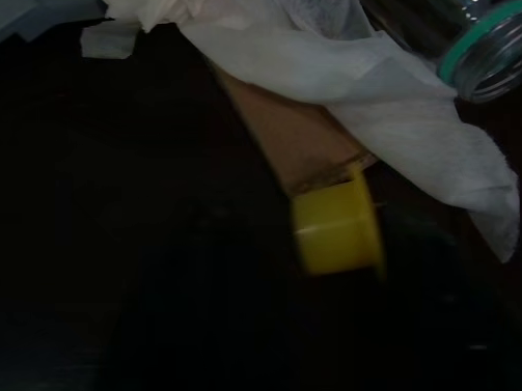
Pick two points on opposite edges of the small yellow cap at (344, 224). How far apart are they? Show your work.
Physical size ≈ 1.8 cm
Edges: (295, 236), (375, 218)
Apparent size = √((375 - 295)² + (236 - 218)²) = 82 px
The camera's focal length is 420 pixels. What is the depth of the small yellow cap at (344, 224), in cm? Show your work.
Distance from the camera = focal length × physical size / apparent size = 420 × 1.8 / 82 = 9.2 cm
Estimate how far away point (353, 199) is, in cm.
9.3
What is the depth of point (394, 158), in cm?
13.5
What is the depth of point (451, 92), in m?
0.14
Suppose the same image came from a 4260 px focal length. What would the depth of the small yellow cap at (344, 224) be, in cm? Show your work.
Distance from the camera = focal length × physical size / apparent size = 4260 × 1.8 / 82 = 93.5 cm
